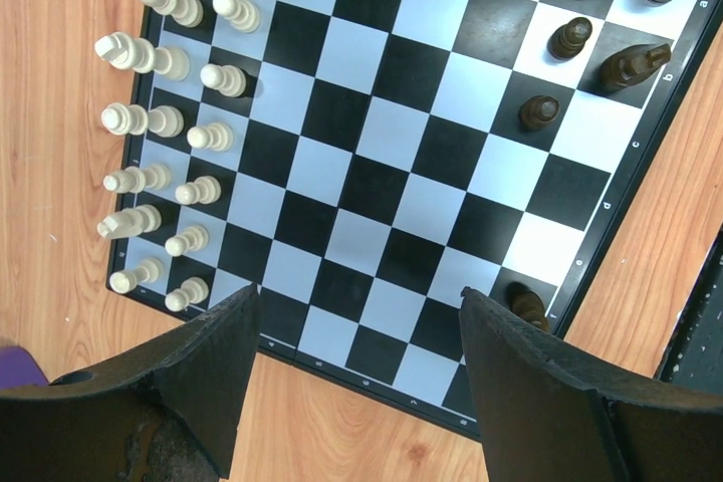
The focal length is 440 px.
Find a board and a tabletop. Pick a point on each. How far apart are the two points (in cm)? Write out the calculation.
Board: at (373, 191), depth: about 24.1 cm
Tabletop: at (22, 200), depth: about 31.5 cm
Gap in the image plane: about 25.5 cm
Depth gap = 31.5 - 24.1 = 7.4 cm
Total distance = sqrt(gap in the image plane^2 + depth gap^2) = sqrt(25.5^2 + 7.4^2) = 26.6 cm
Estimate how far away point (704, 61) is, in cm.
20.8
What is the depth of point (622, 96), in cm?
20.5
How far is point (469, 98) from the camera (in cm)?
21.9
